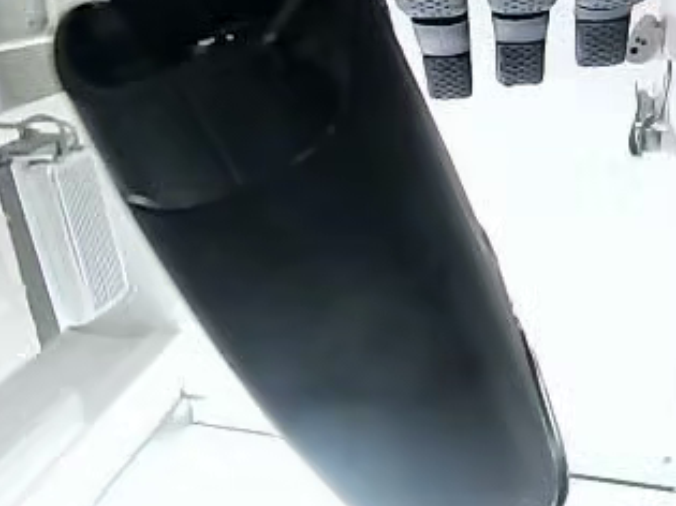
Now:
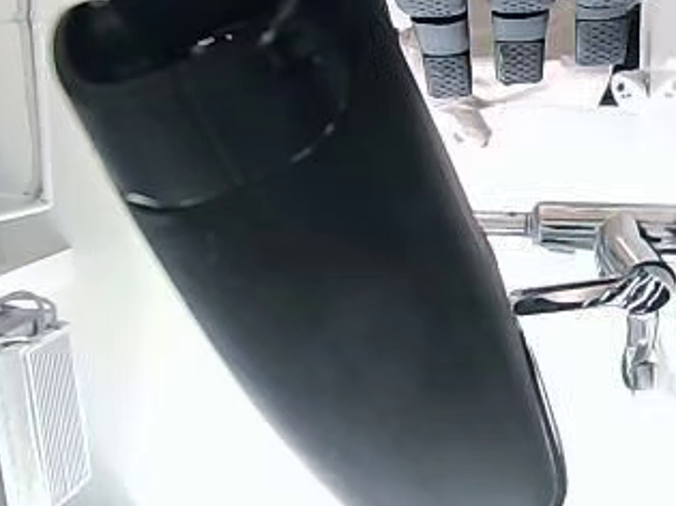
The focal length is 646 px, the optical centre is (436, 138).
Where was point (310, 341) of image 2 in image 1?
on the gripper
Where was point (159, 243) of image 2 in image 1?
on the gripper
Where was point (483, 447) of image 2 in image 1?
on the gripper
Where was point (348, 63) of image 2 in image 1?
on the gripper
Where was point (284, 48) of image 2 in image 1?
on the gripper
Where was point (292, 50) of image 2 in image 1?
on the gripper
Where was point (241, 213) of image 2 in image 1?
on the gripper
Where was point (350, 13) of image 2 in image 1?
on the gripper
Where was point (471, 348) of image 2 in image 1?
on the gripper
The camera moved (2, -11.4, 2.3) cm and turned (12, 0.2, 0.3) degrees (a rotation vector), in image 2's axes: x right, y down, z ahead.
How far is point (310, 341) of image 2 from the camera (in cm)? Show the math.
Match in image 1: it moves with the camera, so can't triangulate
Depth by eye ≈ 6.5 cm
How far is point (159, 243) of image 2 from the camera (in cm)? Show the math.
Match in image 1: it moves with the camera, so can't triangulate
Depth by eye ≈ 6.1 cm
